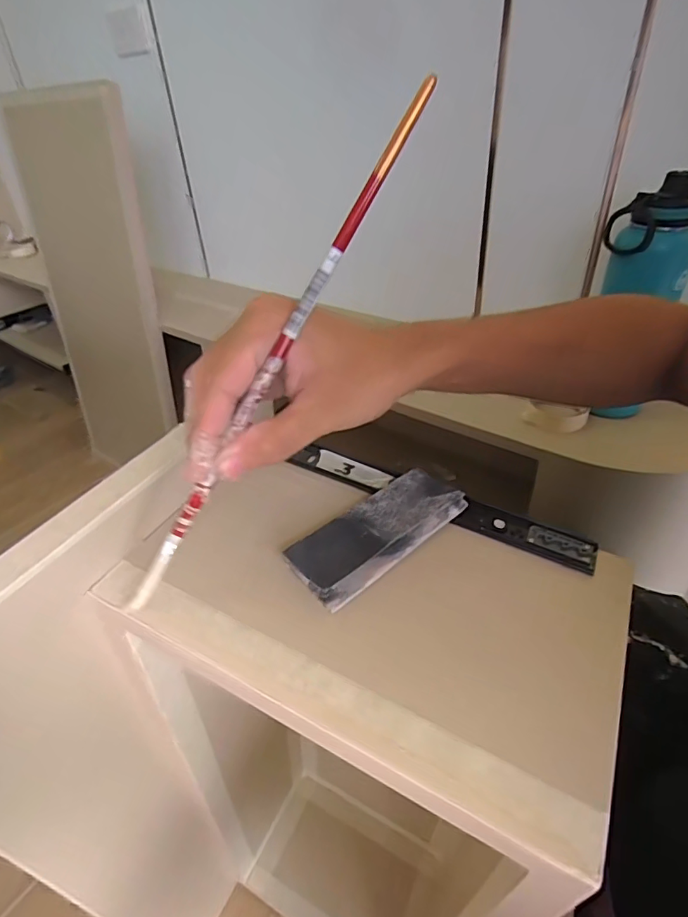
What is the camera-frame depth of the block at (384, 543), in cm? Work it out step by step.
Opposite edges: (305, 585), (442, 482)
Physical size parallel to the image plane: about 10.5 cm
Apparent size = sqrt((442 - 305)^2 + (585 - 482)^2) = 171 px
Focal length: about 500 px
Distance from the camera = focal length * physical size / apparent size = 500 * 10.5 / 171 = 30.7 cm
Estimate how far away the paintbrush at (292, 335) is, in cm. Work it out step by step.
Opposite edges: (434, 74), (133, 612)
Physical size parallel to the image plane: about 29.8 cm
Apparent size = sqrt((434 - 133)^2 + (612 - 74)^2) = 616 px
Distance from the camera = focal length * physical size / apparent size = 500 * 29.8 / 616 = 24.2 cm
